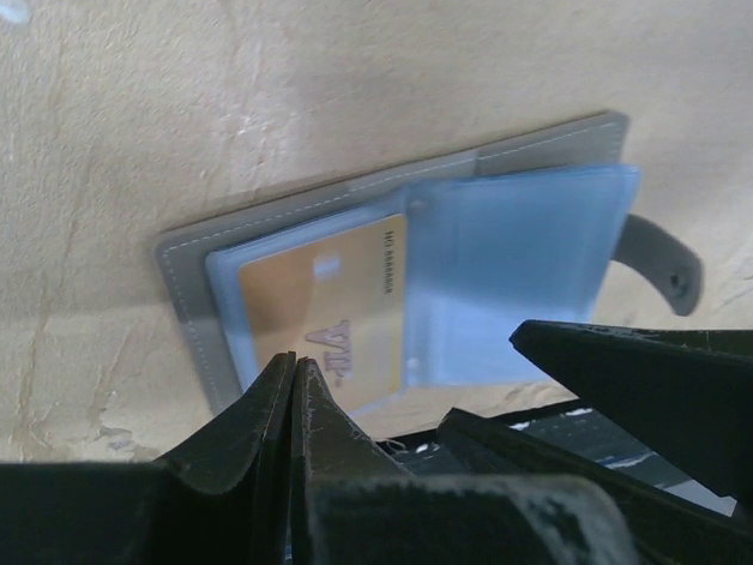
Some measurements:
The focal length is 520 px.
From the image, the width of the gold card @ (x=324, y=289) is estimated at 0.052 m.
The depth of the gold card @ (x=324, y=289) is 0.162 m.
